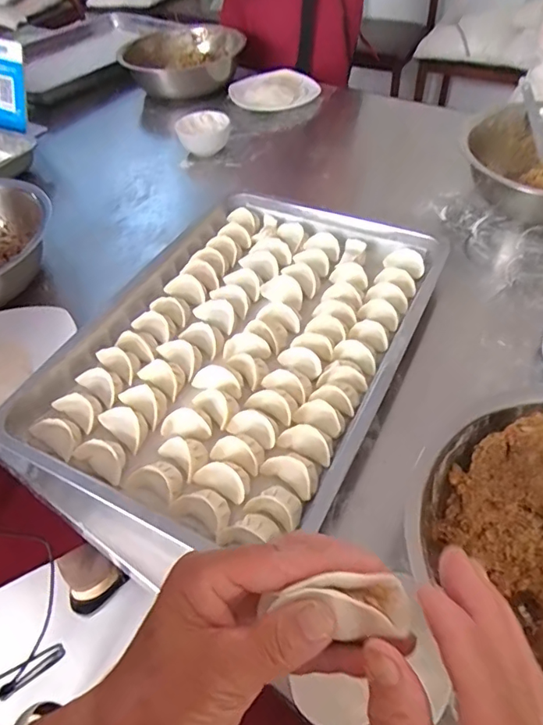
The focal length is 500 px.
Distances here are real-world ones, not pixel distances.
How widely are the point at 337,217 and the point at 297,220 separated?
5.8 centimetres

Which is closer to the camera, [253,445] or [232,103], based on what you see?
[253,445]

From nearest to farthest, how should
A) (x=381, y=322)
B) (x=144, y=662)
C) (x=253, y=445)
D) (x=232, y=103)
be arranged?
(x=144, y=662) → (x=253, y=445) → (x=381, y=322) → (x=232, y=103)

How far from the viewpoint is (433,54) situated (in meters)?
1.745

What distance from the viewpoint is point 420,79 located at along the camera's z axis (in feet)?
5.987

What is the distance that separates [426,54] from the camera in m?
1.735

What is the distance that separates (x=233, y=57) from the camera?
1.089 m

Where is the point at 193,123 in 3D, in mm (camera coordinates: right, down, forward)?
(-150, -462, 963)

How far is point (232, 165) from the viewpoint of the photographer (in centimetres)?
93.7

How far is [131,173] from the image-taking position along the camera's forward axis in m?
0.938

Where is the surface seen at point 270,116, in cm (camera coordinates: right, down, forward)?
(-0.2, -51.0, 103.5)

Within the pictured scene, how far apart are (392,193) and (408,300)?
3.303 ft

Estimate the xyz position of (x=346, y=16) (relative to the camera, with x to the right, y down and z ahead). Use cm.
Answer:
(17.1, -79.5, 114.5)

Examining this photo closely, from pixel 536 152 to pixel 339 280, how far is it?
1.504 ft

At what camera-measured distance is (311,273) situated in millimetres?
663

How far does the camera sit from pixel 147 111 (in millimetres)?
1141

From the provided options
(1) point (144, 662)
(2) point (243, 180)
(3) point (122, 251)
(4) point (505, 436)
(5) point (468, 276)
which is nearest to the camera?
(1) point (144, 662)

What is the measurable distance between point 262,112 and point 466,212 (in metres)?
0.514

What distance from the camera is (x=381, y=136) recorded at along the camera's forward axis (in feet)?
4.772

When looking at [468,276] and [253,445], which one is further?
[468,276]

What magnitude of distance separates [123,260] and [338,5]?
2.648 ft

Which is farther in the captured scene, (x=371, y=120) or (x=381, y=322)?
(x=371, y=120)

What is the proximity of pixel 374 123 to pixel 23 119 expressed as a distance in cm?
92.6
